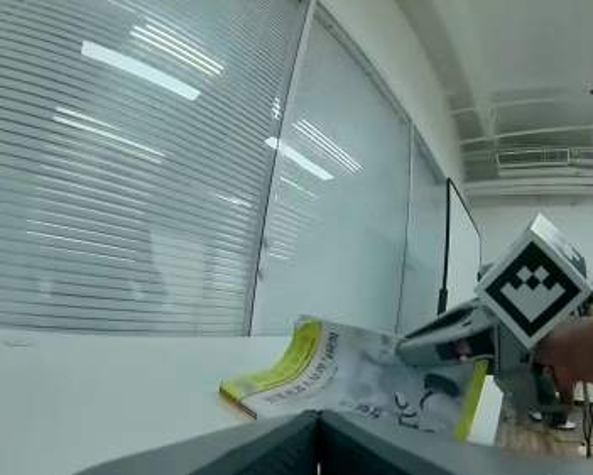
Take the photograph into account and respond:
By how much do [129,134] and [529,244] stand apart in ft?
2.245

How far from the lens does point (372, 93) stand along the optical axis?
1.334 m

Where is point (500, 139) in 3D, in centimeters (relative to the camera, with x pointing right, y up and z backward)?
(243.9, 129.5, -255.9)

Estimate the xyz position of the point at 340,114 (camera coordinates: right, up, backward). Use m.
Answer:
(0.186, 0.547, -1.086)

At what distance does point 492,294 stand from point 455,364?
9.0 centimetres

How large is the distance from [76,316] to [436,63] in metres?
3.124

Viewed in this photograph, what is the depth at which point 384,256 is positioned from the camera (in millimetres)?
1327

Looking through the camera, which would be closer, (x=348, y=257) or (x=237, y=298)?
(x=237, y=298)

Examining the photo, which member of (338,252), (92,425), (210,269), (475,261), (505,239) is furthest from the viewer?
(505,239)

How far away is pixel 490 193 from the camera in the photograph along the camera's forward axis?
2.781 metres

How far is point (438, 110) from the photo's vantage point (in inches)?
87.83

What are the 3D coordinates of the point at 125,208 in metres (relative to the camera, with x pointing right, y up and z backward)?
(-0.361, 0.071, -0.497)

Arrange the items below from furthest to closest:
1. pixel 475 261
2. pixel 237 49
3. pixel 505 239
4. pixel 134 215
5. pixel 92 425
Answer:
pixel 505 239 > pixel 475 261 > pixel 237 49 > pixel 134 215 > pixel 92 425

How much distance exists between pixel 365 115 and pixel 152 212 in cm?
112.5

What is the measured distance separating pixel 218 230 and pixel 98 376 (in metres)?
0.454

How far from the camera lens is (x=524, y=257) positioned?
142 millimetres

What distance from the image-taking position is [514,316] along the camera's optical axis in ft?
0.469

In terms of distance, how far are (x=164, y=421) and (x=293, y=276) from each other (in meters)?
0.660

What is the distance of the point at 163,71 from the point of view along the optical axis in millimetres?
559

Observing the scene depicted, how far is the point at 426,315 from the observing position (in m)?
1.865

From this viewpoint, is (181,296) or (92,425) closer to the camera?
(92,425)

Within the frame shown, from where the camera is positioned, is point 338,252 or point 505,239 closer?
point 338,252

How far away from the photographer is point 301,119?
903mm
